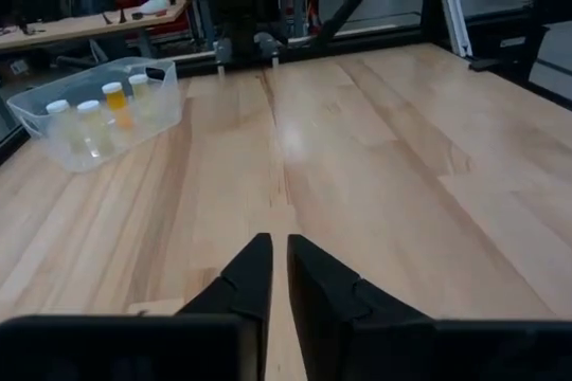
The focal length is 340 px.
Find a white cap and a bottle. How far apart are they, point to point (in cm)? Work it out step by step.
White cap: pixel (56, 106), depth ≈ 44.7 cm
Bottle: pixel (99, 141), depth ≈ 43.3 cm
Difference in the image plane ≈ 8.0 cm
Depth difference = 44.7 - 43.3 = 1.4 cm
Straight-line distance = √(difference in the image plane² + depth difference²) = √(8.0² + 1.4²) = 8.1 cm
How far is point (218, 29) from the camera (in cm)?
66.8
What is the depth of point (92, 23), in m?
2.074
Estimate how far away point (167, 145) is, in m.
0.462
